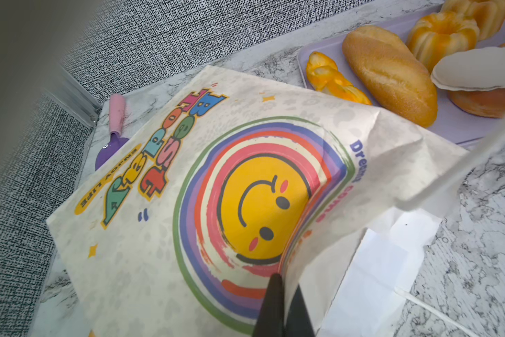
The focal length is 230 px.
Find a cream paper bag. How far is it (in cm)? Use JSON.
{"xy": [263, 166], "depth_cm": 13.5}
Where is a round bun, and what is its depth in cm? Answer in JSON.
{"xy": [481, 1], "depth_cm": 35.2}
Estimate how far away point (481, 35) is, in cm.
35.3
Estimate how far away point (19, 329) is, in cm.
31.2
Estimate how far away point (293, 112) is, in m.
0.15
